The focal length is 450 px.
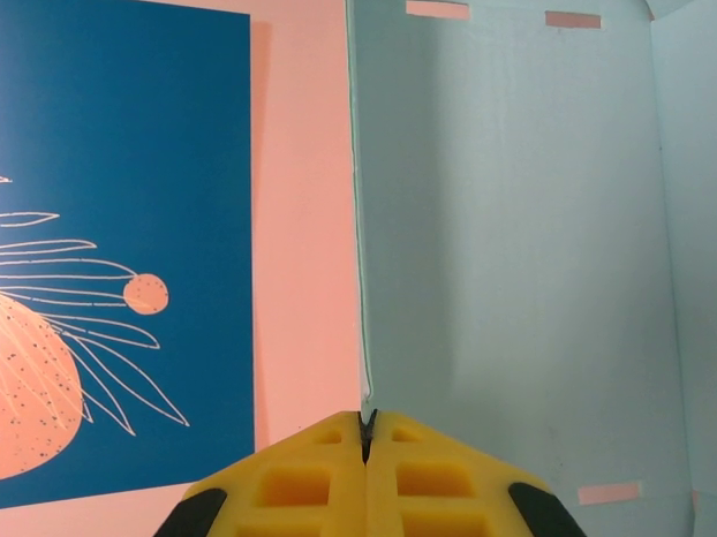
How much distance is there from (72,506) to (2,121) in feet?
1.090

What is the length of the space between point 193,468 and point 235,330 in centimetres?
14.4

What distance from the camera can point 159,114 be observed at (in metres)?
0.354

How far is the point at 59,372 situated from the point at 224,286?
0.502ft

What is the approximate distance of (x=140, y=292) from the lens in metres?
0.381

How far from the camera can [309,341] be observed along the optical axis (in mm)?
429

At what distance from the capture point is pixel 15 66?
323mm

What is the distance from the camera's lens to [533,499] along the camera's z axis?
2.36 inches

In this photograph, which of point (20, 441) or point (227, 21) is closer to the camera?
point (227, 21)

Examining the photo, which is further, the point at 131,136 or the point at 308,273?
the point at 308,273

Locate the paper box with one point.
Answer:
[510,281]

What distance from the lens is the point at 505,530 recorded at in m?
0.054

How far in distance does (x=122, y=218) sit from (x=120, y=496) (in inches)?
10.20

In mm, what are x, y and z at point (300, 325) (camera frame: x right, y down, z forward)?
(-54, 53, 424)

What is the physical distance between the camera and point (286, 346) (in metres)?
0.425

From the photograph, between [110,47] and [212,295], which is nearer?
[110,47]

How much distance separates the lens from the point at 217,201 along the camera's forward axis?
38.0 centimetres

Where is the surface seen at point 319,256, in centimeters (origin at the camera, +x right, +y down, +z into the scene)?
(-3.5, -1.1, 41.2)
